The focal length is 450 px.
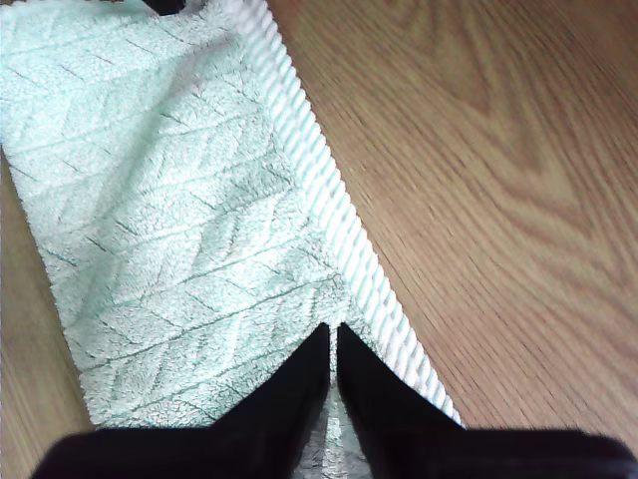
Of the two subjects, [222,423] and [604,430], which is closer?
[222,423]

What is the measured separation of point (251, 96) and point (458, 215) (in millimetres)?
109

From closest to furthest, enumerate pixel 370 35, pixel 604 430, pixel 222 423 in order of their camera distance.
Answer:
pixel 222 423 → pixel 604 430 → pixel 370 35

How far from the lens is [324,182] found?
201mm

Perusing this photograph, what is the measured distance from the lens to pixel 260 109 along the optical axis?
8.21 inches

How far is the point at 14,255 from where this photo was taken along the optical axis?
0.702 feet

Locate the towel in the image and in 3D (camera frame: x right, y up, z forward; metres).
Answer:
[170, 200], at (-0.070, 0.019, 0.204)

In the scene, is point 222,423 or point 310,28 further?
point 310,28

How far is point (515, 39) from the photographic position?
0.700 feet

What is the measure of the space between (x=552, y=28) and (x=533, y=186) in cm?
7.7

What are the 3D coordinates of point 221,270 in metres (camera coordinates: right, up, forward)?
(-0.046, -0.013, 0.198)

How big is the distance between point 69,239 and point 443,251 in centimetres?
16.8

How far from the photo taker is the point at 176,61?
0.217m

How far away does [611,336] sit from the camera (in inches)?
7.48

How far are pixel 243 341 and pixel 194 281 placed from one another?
34mm

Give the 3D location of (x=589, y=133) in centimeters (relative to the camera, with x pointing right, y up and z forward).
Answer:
(11.9, 4.9, 20.4)

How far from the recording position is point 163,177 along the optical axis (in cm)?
20.6

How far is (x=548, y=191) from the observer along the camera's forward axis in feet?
0.661
